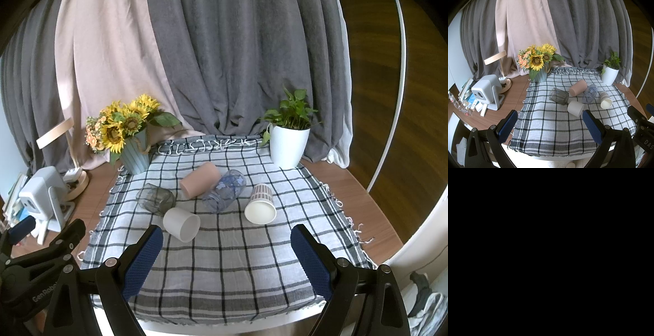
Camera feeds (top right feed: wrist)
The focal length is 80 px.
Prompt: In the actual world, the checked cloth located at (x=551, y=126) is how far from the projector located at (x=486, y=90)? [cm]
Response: approx 36.3 cm

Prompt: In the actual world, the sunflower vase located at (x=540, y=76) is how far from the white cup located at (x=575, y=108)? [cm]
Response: approx 33.6 cm

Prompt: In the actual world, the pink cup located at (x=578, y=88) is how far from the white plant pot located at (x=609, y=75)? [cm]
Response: approx 29.3 cm

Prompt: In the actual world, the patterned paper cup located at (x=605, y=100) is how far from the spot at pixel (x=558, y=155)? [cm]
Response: approx 34.6 cm

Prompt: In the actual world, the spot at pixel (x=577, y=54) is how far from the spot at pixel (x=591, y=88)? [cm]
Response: approx 31.7 cm

